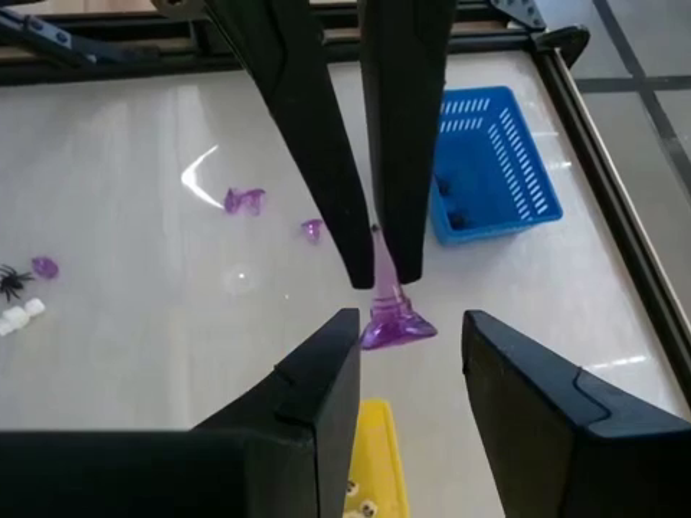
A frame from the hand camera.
Q1. Quick check: fingertips to the blue basket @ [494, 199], along the approach axis, how far, in cm? Roughly is fine. Number only.
A1. 37

Q2. I need to know whether the black spider is less than 18 cm from the hand's fingertips. Yes or no?
A2. No

Q3. To grab the blue basket, do I steer left or right?
A3. right

